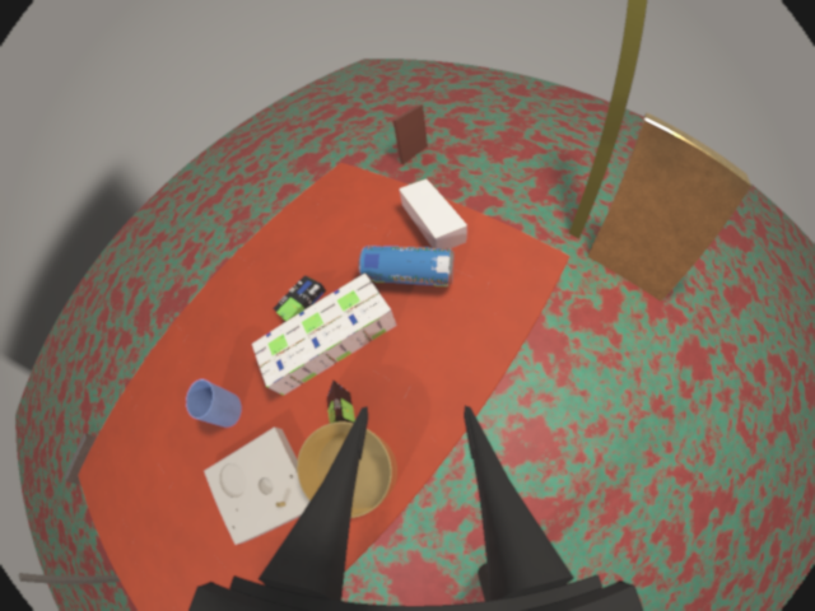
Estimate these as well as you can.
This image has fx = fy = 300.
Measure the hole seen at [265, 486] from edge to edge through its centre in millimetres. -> 24mm.
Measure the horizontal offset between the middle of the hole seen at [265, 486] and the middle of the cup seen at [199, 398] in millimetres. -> 138mm.
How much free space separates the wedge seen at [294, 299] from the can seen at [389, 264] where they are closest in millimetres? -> 62mm.
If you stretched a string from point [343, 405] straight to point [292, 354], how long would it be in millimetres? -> 97mm.
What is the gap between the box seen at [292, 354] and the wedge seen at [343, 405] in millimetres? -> 36mm.
